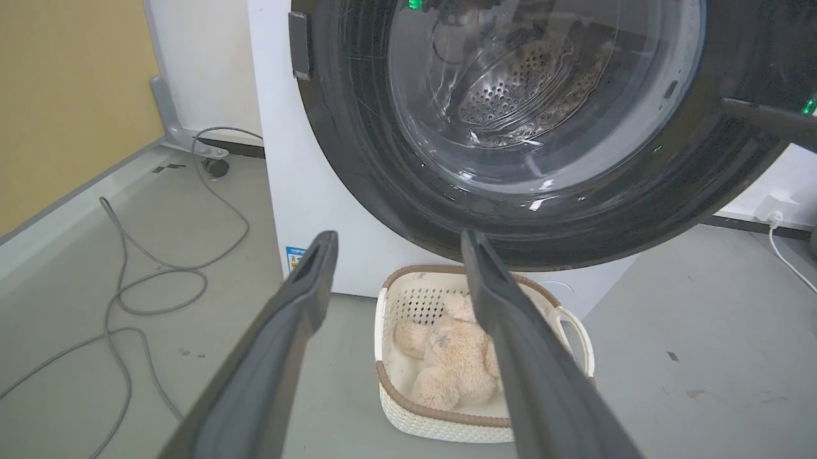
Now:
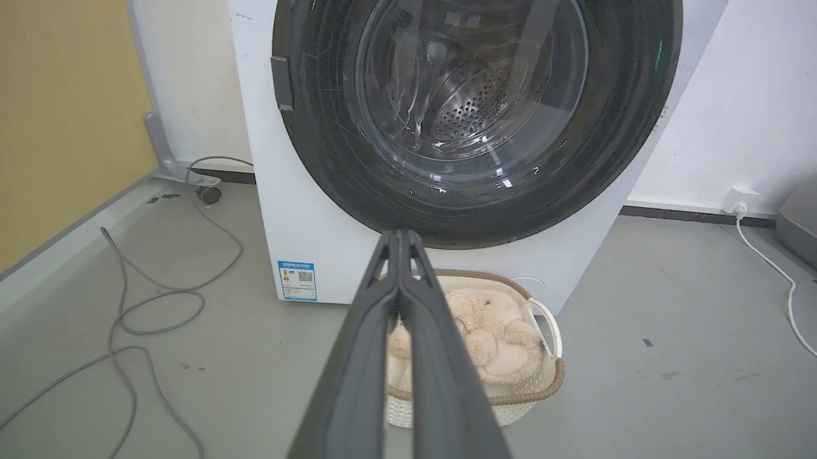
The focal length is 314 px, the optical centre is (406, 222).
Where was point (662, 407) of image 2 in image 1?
[686, 428]
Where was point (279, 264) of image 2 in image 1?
[287, 249]
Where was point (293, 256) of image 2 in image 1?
[301, 242]
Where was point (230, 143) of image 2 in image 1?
[240, 112]
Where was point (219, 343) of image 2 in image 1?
[220, 329]
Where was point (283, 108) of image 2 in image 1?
[299, 76]
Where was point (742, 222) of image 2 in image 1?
[775, 231]
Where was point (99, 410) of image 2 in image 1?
[92, 394]
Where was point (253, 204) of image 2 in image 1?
[262, 181]
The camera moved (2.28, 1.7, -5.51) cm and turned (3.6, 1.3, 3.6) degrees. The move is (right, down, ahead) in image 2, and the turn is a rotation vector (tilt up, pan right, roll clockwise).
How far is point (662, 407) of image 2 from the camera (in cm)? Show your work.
Same point in image 1: (686, 428)
Lens distortion: too large to triangulate
Estimated depth ≈ 57.2 cm
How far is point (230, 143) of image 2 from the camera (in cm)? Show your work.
Same point in image 1: (240, 112)
Lens distortion: small
With the camera's turn undone = (240, 112) rotated by (-3.6, -1.3, -3.6) degrees = (228, 143)
Disparity in x = 228 − 230 = -2 px, too small to triangulate
Estimated depth ≈ 102.5 cm
